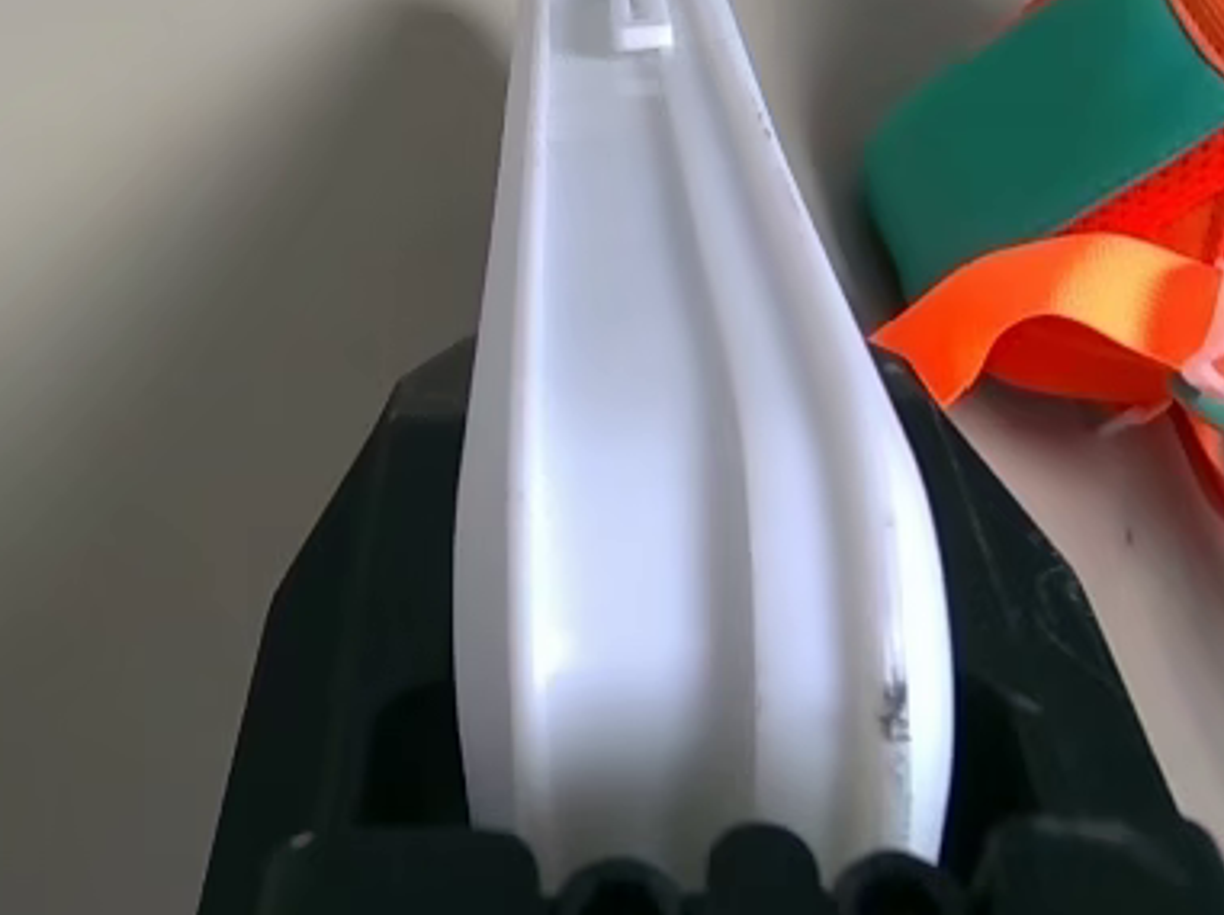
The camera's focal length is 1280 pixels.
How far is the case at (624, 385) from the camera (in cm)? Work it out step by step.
True size ≈ 2.7 cm
Edges: (472, 393), (877, 374)
Apparent size = √((877 - 472)² + (393 - 374)²) = 405 px
Distance from the camera = focal length · true size / apparent size = 1280 · 2.7 / 405 = 8.5 cm
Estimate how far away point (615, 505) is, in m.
0.08
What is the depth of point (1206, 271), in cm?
28.1
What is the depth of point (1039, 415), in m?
0.39
